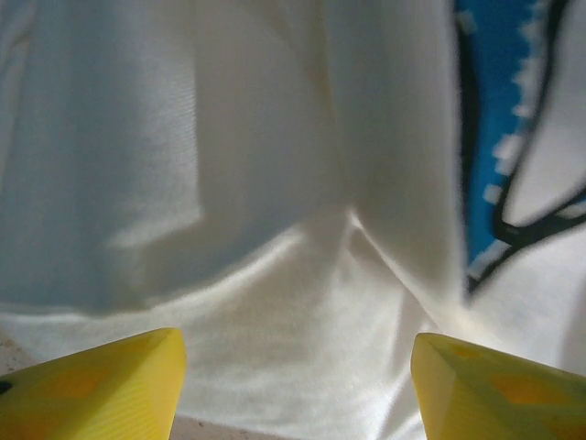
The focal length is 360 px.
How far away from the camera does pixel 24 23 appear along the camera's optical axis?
15.1cm

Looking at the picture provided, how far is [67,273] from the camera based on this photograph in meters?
0.166

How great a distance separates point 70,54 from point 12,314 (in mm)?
123

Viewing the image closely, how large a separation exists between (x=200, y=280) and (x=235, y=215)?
0.036m

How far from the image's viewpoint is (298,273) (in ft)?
0.621

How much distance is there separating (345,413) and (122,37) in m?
0.223

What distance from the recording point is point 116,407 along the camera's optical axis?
0.204ft

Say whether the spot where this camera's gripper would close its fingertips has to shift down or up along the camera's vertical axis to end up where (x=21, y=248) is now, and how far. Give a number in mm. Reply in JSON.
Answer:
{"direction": "up", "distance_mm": 21}

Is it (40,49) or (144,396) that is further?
(40,49)

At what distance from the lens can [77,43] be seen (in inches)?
6.15

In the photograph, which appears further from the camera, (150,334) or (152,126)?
(152,126)

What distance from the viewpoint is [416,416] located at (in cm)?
19.9

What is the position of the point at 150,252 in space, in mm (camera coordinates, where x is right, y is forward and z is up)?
(-68, 170, -16)

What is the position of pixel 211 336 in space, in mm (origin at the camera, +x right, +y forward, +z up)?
(-42, 182, -60)

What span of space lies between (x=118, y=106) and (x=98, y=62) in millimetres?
21

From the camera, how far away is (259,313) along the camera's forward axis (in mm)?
188

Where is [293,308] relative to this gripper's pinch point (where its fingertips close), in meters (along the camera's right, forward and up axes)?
(-0.001, 0.097, -0.013)

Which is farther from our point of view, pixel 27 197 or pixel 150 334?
pixel 27 197

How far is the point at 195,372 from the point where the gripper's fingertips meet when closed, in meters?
0.110

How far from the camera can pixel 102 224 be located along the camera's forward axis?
6.43 inches

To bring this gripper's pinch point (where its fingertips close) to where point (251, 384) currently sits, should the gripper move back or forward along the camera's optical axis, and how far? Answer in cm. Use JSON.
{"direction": "forward", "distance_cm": 9.5}

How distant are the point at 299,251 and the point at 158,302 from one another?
0.075m

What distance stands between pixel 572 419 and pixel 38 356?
20.5 cm

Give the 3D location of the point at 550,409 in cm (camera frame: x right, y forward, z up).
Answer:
(4.3, 5.9, -3.2)

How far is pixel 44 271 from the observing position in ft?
0.542
